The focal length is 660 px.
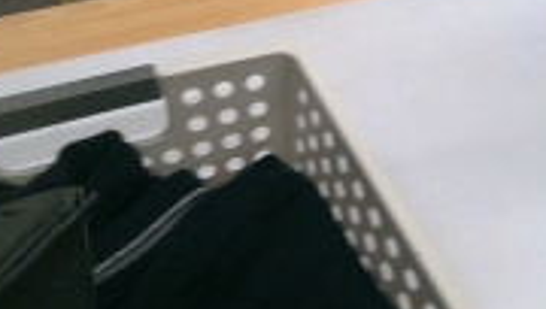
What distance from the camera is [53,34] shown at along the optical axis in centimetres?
48.5

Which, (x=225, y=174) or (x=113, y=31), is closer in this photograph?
(x=225, y=174)

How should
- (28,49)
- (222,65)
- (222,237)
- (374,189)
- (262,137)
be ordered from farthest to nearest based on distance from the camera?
(28,49) > (262,137) > (222,65) > (222,237) > (374,189)

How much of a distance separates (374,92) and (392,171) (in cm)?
6.4

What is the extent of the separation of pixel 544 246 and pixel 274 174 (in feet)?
0.462

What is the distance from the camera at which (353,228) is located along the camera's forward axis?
274 mm

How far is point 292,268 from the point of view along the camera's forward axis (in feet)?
0.874

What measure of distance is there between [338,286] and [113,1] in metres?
0.341

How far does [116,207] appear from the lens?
11.22 inches

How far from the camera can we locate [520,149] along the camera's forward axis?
36.5 centimetres

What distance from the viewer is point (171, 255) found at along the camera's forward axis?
263mm

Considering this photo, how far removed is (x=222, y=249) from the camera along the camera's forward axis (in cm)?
26.8

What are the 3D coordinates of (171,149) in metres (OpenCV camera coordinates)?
(-0.048, -0.002, 0.316)

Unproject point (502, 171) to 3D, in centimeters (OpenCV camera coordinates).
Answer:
(12.6, 0.9, 35.5)

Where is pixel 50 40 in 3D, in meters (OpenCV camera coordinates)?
(-0.158, -0.081, 0.480)

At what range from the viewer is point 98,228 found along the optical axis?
281 mm

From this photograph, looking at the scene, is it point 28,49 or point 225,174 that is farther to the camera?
point 28,49

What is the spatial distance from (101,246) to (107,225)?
1.1 cm

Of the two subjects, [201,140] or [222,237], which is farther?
[201,140]

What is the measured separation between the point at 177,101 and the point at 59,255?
0.221 m

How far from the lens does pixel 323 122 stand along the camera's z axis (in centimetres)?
28.1

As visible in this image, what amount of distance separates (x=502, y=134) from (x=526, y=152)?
18 millimetres

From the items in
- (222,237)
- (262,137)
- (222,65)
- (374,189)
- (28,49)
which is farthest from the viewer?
(28,49)
